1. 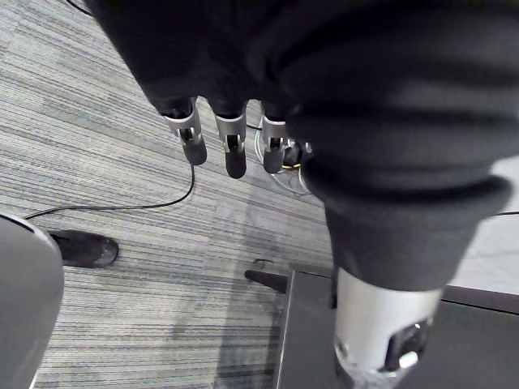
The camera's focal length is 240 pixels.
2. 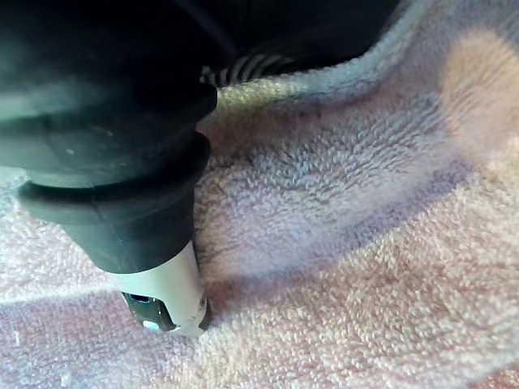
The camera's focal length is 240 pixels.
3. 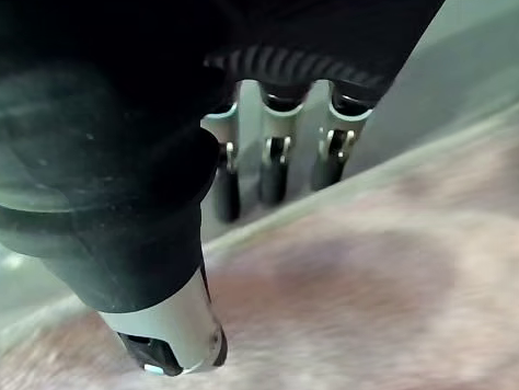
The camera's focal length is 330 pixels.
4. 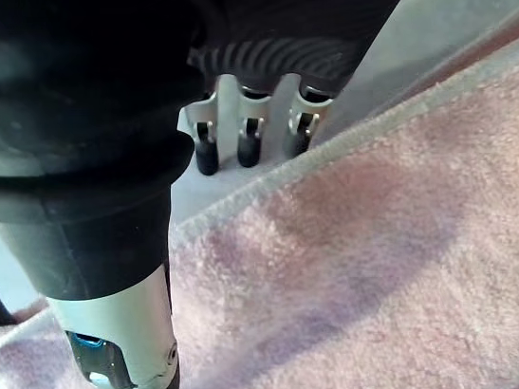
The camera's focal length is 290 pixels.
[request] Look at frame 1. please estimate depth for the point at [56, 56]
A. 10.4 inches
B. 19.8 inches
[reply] B. 19.8 inches
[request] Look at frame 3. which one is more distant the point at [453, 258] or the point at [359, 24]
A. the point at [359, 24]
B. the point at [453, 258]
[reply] B. the point at [453, 258]
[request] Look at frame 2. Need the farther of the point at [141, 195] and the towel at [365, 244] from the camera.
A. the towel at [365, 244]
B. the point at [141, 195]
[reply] A. the towel at [365, 244]
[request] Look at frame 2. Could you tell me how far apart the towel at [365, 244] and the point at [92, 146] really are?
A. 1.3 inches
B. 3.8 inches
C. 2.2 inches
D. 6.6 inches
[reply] B. 3.8 inches
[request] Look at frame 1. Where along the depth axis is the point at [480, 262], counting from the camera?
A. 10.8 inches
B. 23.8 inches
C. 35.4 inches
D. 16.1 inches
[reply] B. 23.8 inches
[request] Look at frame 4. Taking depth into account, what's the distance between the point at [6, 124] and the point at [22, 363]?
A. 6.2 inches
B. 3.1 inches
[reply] A. 6.2 inches
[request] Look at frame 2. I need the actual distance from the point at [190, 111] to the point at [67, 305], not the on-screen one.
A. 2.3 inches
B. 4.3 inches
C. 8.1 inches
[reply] B. 4.3 inches
